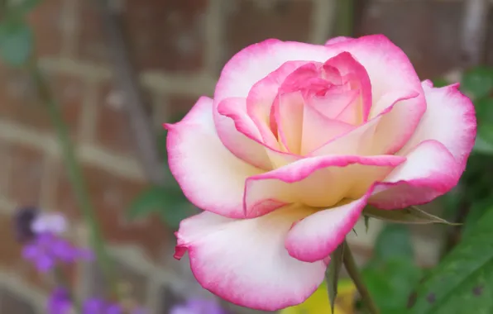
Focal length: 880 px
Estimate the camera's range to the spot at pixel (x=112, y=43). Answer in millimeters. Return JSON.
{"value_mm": 609}
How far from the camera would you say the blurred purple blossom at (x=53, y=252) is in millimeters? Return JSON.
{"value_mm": 512}
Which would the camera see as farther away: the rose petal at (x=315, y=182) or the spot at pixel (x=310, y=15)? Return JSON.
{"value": "spot at pixel (x=310, y=15)"}
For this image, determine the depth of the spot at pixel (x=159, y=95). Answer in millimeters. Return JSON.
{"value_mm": 627}
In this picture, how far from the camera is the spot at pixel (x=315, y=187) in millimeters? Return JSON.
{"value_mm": 256}
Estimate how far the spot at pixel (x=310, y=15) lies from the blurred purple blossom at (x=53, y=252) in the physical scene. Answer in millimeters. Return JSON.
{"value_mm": 203}
